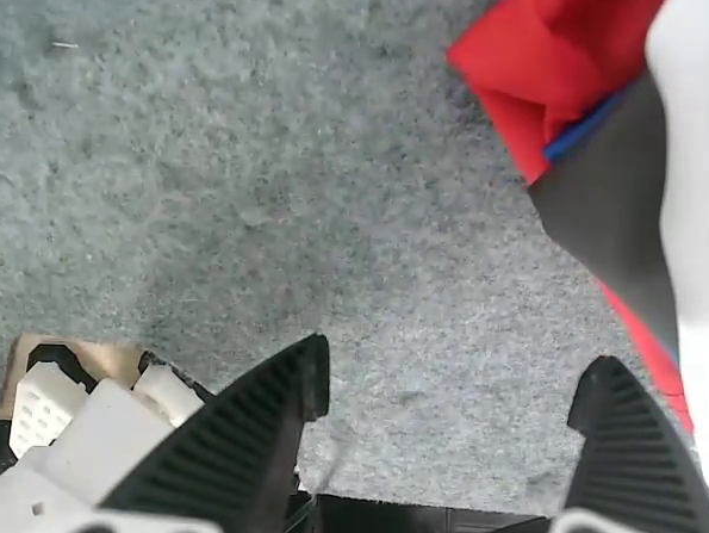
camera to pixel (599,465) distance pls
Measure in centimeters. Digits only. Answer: 8.7
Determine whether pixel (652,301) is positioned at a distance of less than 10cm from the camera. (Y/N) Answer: N
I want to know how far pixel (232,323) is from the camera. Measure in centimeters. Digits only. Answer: 22.5
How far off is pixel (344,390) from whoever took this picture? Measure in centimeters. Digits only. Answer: 23.6
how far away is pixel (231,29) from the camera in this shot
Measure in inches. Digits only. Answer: 6.6
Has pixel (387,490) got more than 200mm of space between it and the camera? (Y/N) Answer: Y
